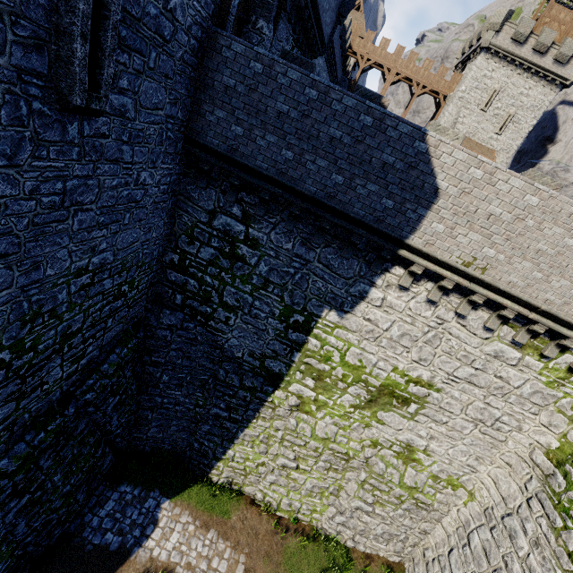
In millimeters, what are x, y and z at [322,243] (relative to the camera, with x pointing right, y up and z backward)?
(1144, 1370, -9039)

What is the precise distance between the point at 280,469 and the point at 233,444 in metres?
2.39

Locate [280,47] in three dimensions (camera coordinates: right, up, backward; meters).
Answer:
(-0.24, 9.72, -11.67)

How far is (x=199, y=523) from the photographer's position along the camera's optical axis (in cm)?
1158

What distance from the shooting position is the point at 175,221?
9.73m

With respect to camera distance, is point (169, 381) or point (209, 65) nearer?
point (209, 65)

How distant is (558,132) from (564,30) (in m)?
29.3

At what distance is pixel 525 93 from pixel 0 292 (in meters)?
48.4

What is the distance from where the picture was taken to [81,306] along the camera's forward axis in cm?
732

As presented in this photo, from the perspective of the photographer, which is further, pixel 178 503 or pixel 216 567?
pixel 178 503

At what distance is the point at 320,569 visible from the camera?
11930mm

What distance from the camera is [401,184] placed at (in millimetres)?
7512

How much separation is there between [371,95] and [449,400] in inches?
451

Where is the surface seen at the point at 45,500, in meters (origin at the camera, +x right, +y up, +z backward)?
(-7.20, -6.40, -8.55)

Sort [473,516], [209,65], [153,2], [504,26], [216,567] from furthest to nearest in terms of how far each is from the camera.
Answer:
1. [504,26]
2. [473,516]
3. [216,567]
4. [209,65]
5. [153,2]

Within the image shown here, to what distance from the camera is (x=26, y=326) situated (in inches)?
233

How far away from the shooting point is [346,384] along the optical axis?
36.2 feet

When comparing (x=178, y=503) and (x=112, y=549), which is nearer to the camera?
(x=112, y=549)

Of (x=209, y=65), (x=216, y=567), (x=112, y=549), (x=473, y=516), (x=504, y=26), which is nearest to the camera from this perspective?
(x=209, y=65)

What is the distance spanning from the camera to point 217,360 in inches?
460

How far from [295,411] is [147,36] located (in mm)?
12310

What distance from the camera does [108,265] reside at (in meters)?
7.58

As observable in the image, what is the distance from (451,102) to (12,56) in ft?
144
